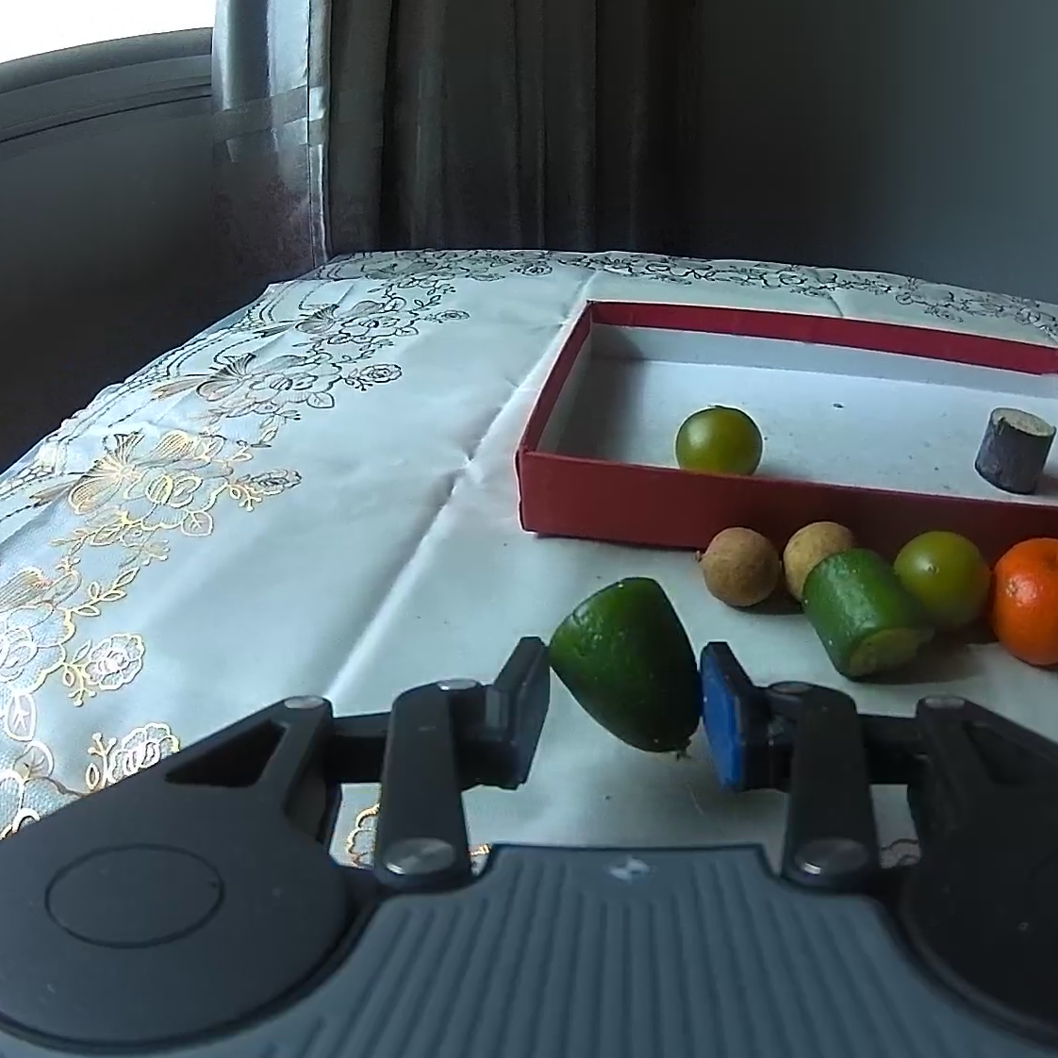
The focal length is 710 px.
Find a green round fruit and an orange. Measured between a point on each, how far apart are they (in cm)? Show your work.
Green round fruit: at (718, 438), depth ≈ 26.6 cm
Orange: at (1048, 587), depth ≈ 19.2 cm
Difference across the image ≈ 11.0 cm
Depth difference = 26.6 − 19.2 = 7.4 cm
Straight-line distance = √(difference across the image² + depth difference²) = √(11.0² + 7.4²) = 13.3 cm
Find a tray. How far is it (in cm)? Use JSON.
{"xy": [869, 417], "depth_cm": 34.8}
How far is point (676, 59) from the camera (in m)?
1.148
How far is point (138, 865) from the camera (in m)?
0.049
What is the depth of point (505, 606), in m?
0.223
